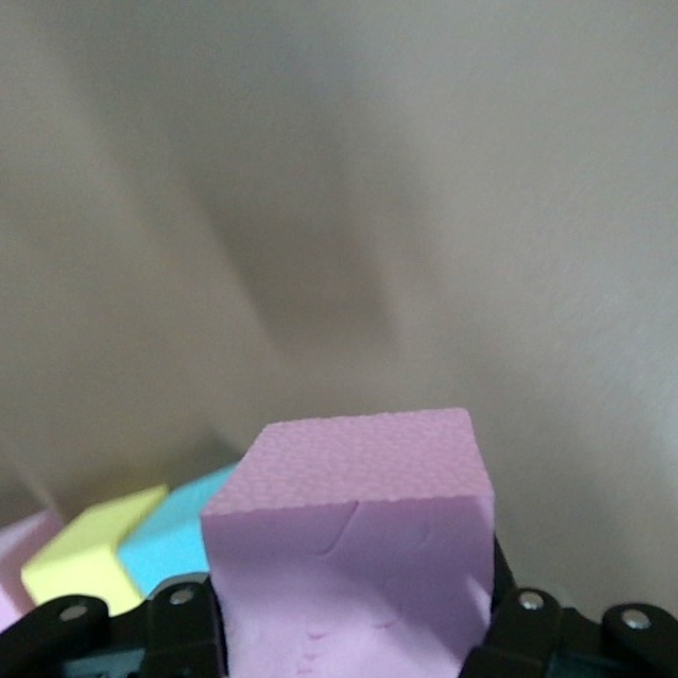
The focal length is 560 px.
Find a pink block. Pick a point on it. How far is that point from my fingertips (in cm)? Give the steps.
Where the fingertips would meet: pixel (371, 565), depth ≈ 16.4 cm
Pink block: pixel (349, 531), depth ≈ 10.9 cm
Forward = object depth - fingertip depth = 10.9 - 16.4 = -5.5 cm
Right of the fingertips ≈ -0.1 cm
Down from the fingertips ≈ -2.8 cm
Straight-line distance = √(forward² + right² + down²) = √((-5.5)² + (-0.1)² + (-2.8)²) = 6.2 cm
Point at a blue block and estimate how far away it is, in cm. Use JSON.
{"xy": [162, 550], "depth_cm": 28.0}
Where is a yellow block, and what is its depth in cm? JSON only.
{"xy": [78, 564], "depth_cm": 29.2}
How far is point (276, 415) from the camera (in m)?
0.32
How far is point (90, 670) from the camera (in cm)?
10.2
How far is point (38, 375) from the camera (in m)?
0.33
